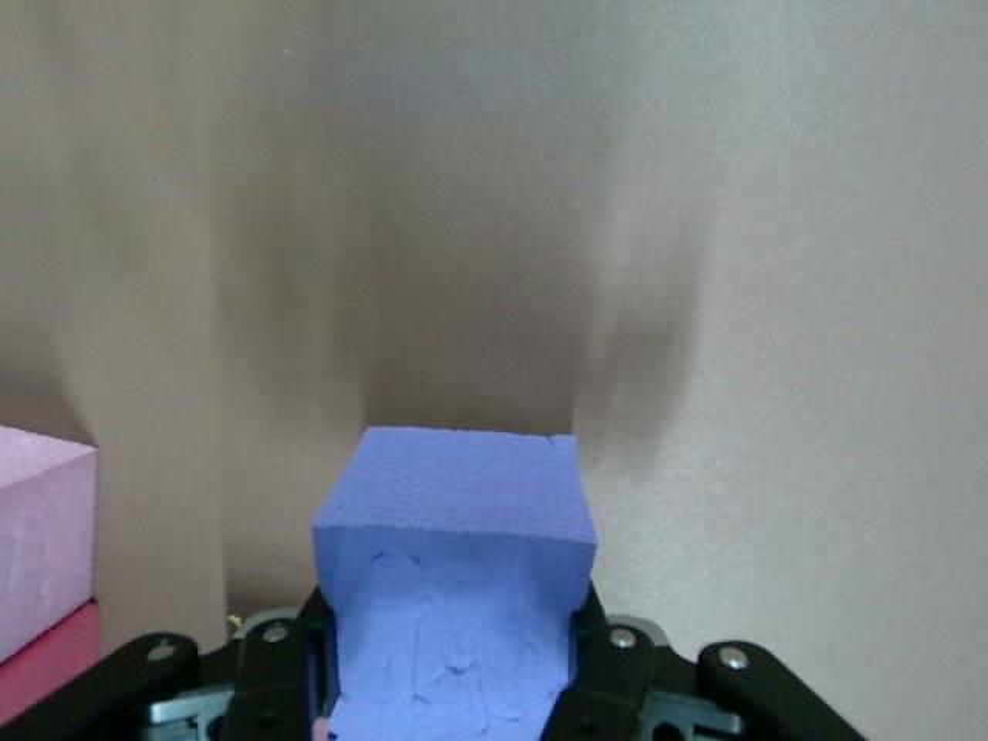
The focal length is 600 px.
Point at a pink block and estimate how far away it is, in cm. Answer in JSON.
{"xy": [47, 471], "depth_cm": 18.9}
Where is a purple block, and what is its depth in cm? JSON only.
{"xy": [454, 536], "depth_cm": 11.9}
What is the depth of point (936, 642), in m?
0.183
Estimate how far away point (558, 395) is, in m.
0.183
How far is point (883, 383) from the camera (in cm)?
16.9
